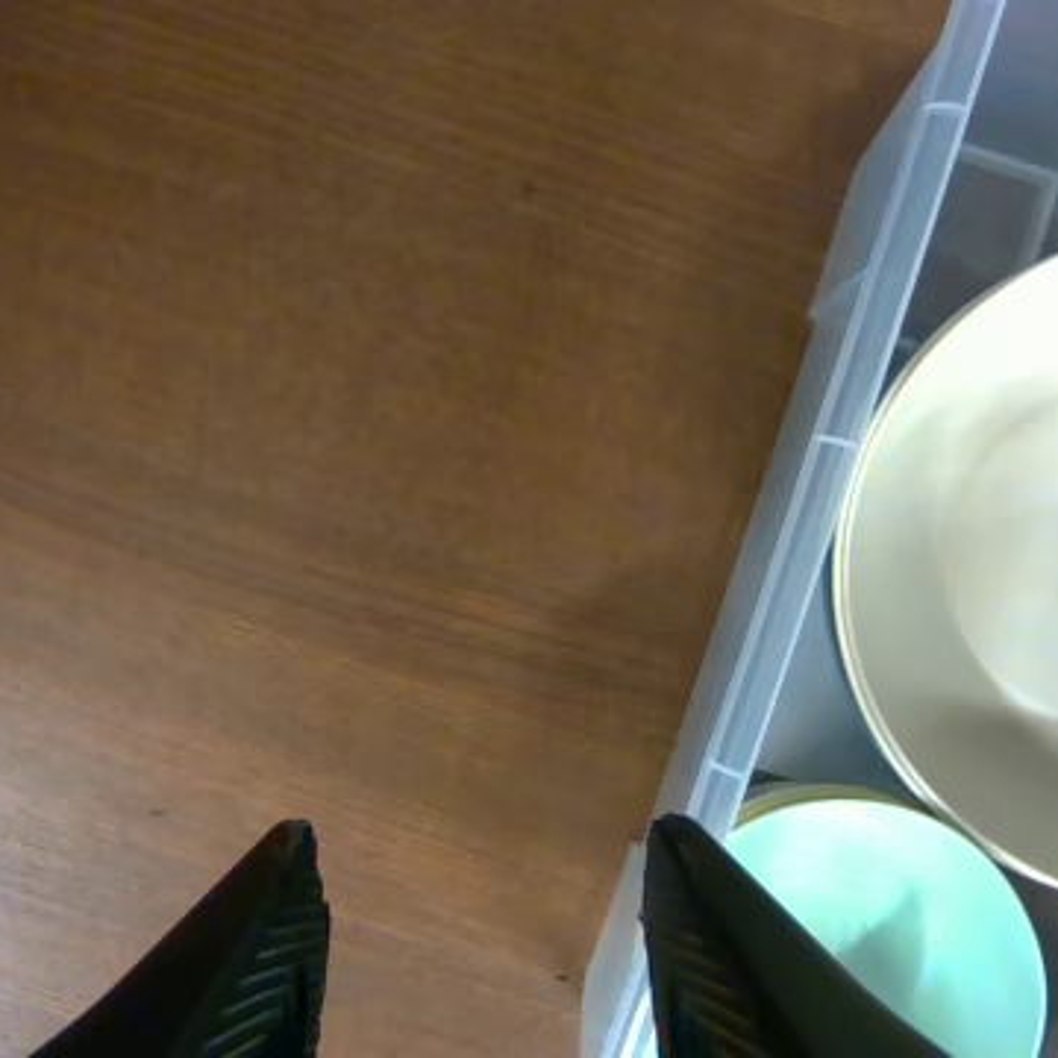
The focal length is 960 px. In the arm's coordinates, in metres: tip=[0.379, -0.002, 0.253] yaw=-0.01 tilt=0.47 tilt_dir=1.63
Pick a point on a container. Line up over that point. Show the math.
Container: pixel (1056, 136)
Spot straight below the gripper: (517, 628)
Error right in the image: about 0.188 m
Error up in the image: about 0.178 m
Image right, in the arm's axes = (cos(yaw), sin(yaw)) = (cos(-0.01), sin(-0.01)) = (1.000, -0.010)
Image up, in the arm's axes = (-sin(yaw), cos(yaw)) = (0.010, 1.000)
Move = error right * image right + error up * image up = 0.188 * (1.000, -0.010) + 0.178 * (0.010, 1.000) = (0.190, 0.176) m
Goal = tip + move = (0.379, -0.002) + (0.190, 0.176) = (0.569, 0.174) m
Length of the move = sqrt(0.190^2 + 0.176^2) = 0.259 m
Lined up to begin with (within 0.02 m)? 0.259 >= 0.02, so no
